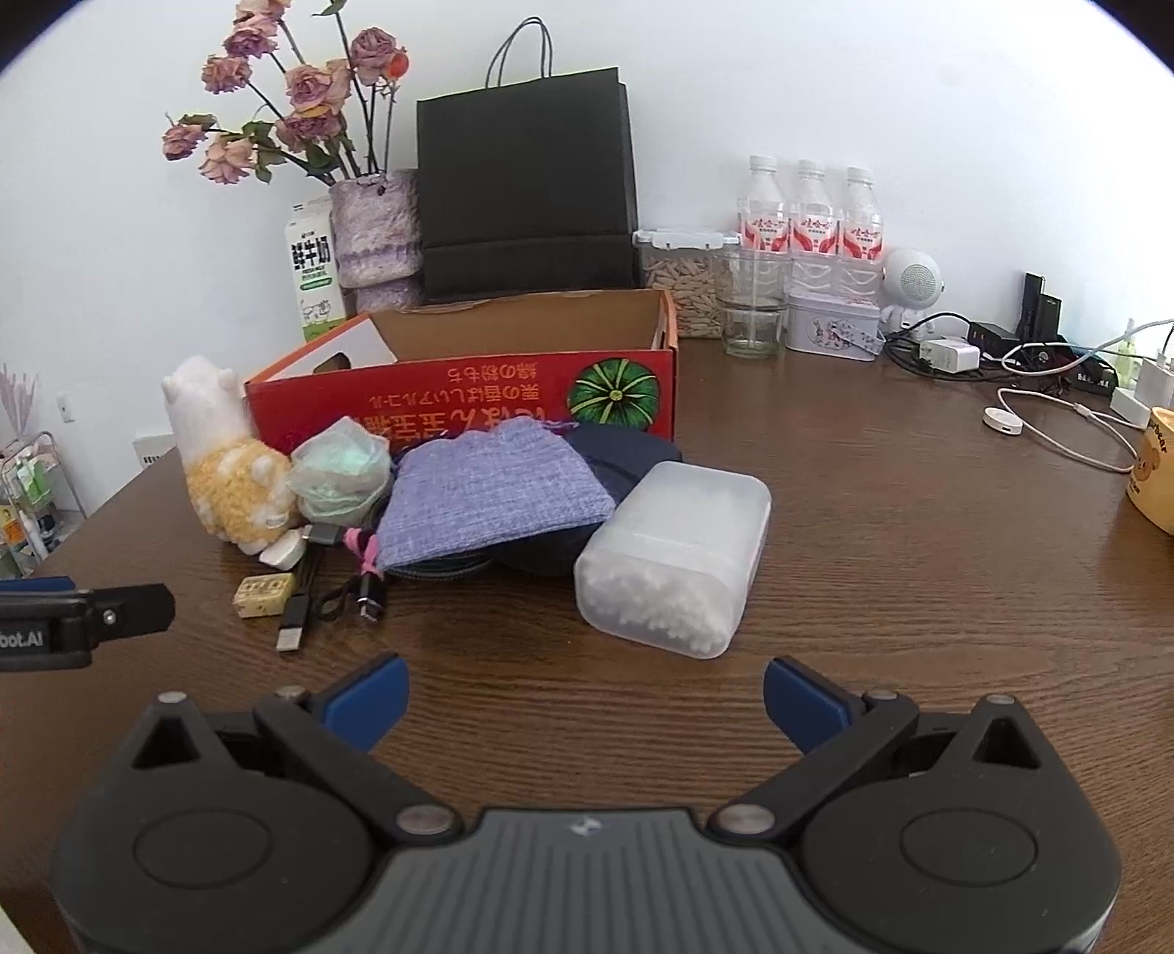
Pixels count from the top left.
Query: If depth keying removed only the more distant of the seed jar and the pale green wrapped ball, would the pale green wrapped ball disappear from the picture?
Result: No.
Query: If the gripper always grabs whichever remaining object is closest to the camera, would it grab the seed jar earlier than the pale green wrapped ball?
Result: No.
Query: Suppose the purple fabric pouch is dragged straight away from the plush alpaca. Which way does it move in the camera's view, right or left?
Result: Right.
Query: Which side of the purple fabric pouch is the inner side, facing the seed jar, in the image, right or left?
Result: Right.
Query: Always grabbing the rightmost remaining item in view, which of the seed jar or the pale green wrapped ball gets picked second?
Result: The pale green wrapped ball.
